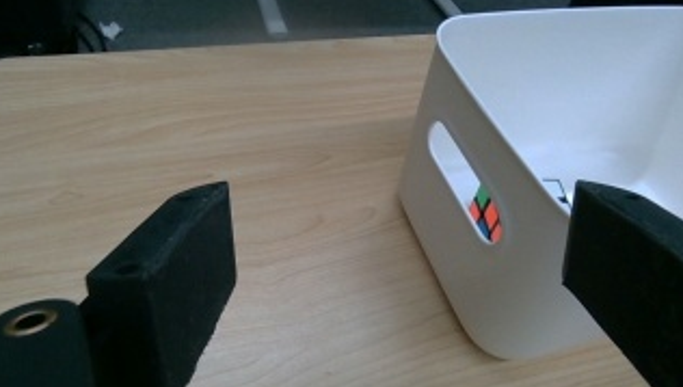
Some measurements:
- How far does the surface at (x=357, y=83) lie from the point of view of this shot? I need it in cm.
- Its depth is about 47.6 centimetres.
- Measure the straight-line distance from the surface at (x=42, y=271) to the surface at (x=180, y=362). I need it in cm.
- Roughly 28.5 centimetres in a straight line.
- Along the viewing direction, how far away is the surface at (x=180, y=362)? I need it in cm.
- Roughly 7.4 centimetres from the viewpoint.
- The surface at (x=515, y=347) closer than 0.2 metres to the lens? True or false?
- False.
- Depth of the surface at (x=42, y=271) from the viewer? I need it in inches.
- It's roughly 12.0 inches from the lens.
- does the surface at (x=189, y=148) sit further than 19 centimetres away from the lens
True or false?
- True.
